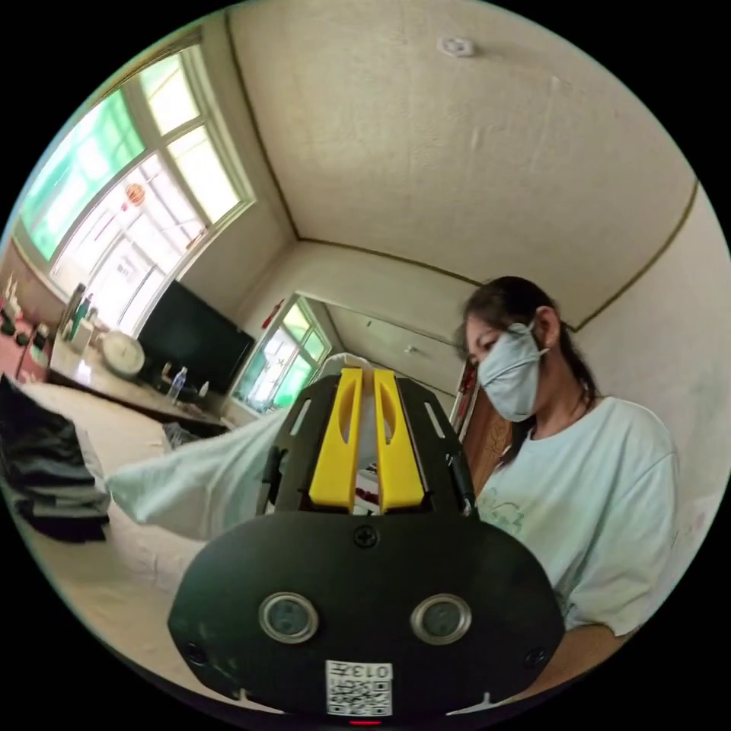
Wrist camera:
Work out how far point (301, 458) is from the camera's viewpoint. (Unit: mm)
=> I'd estimate 73 mm.
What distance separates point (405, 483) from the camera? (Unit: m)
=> About 0.067 m.
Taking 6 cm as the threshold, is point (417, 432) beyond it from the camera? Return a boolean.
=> True
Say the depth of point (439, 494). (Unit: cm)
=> It's roughly 6.2 cm from the lens.
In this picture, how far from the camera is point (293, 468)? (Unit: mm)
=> Its depth is about 69 mm.
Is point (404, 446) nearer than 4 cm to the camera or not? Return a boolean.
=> False
